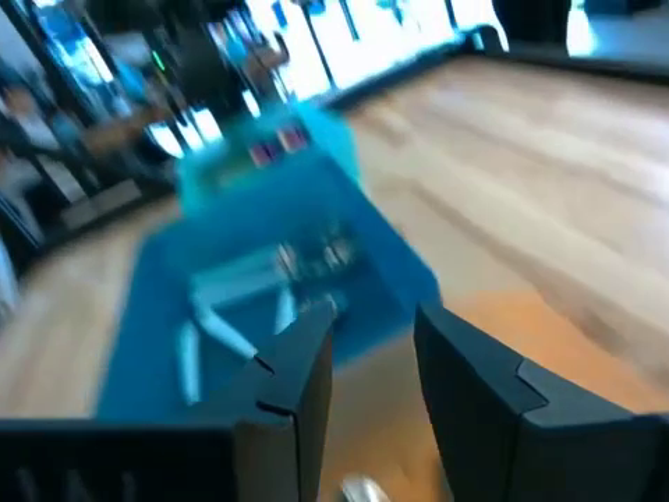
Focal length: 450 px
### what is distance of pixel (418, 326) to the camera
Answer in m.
0.101 m.

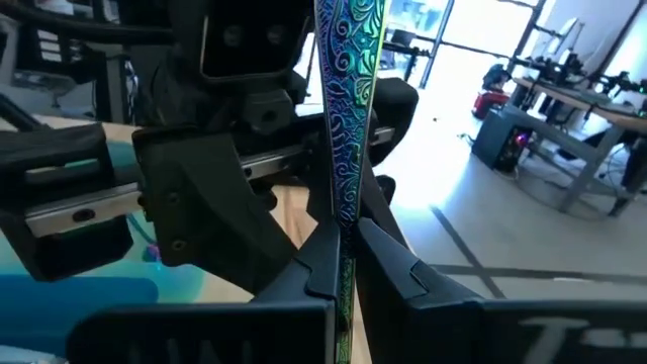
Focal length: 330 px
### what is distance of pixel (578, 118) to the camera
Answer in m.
3.148 m.

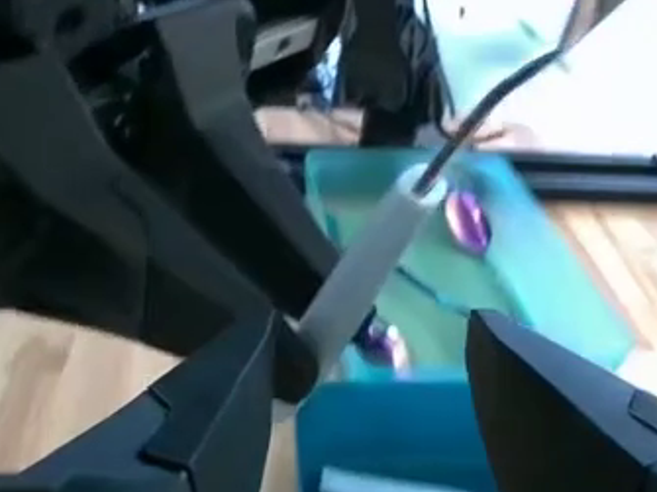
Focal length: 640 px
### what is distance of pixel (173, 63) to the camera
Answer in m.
0.130 m.

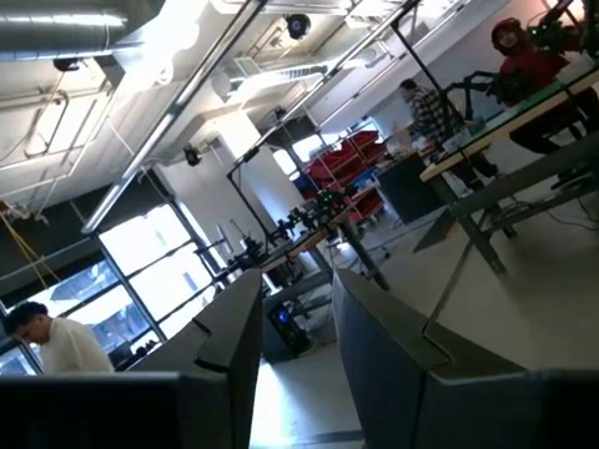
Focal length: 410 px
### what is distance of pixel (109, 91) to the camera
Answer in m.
3.523 m.

